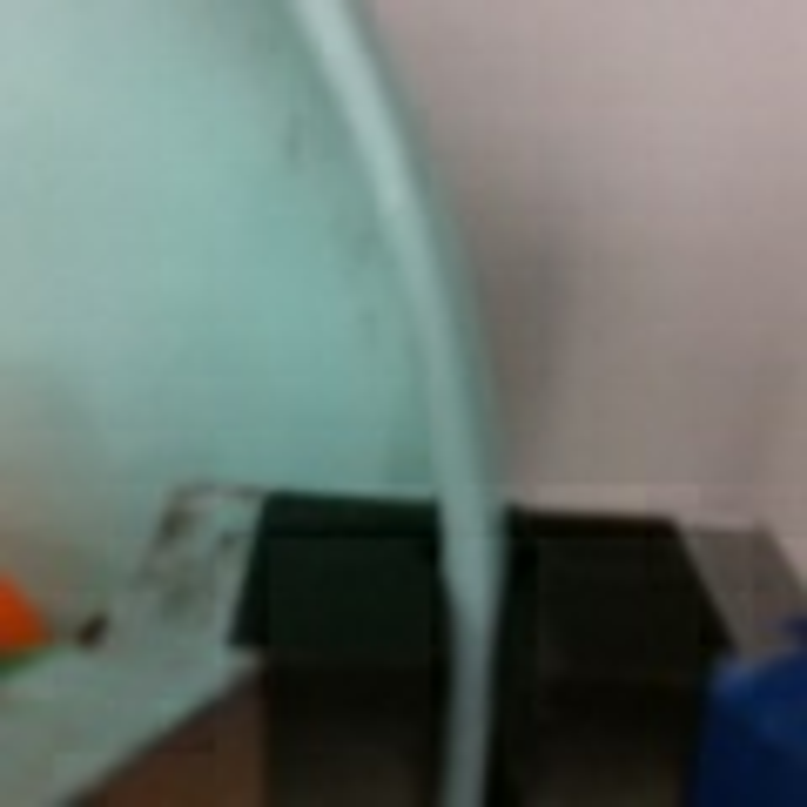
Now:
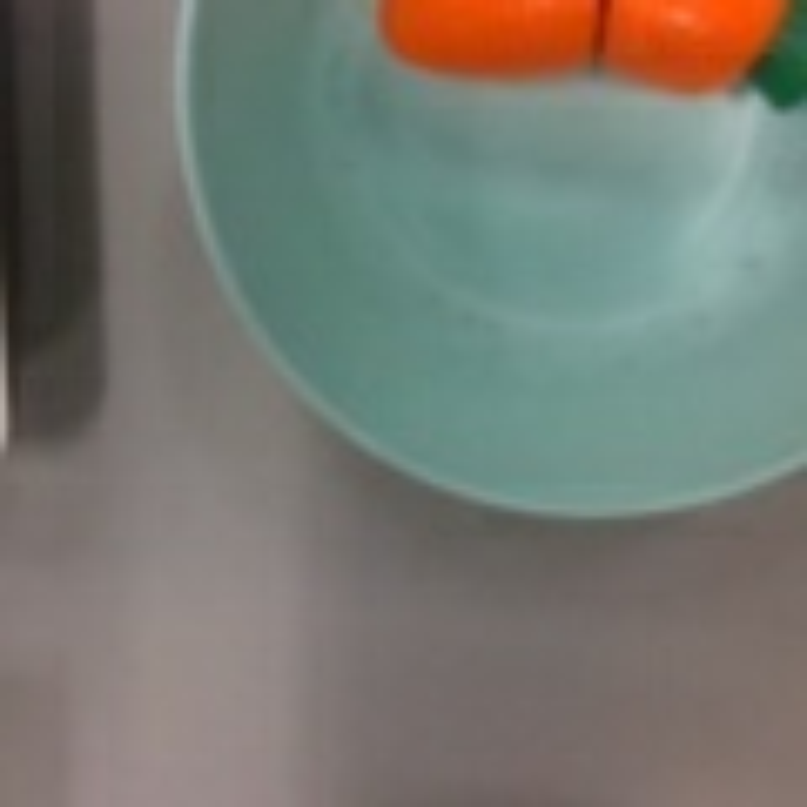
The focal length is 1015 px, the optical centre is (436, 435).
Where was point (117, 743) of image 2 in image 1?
out of view
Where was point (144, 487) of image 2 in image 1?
out of view
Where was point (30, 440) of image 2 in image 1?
out of view
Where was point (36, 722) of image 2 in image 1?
out of view
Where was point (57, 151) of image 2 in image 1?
out of view
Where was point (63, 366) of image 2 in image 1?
out of view
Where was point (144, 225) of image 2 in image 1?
out of view
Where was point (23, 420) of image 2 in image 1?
out of view
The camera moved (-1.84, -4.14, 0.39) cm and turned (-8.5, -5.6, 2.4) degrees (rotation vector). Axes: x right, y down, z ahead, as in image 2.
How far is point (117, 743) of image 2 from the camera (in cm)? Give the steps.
In image 1: out of view, so can't triangulate
Depth ≈ 25.6 cm
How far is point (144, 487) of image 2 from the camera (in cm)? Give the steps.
In image 1: out of view, so can't triangulate
Depth ≈ 23.7 cm
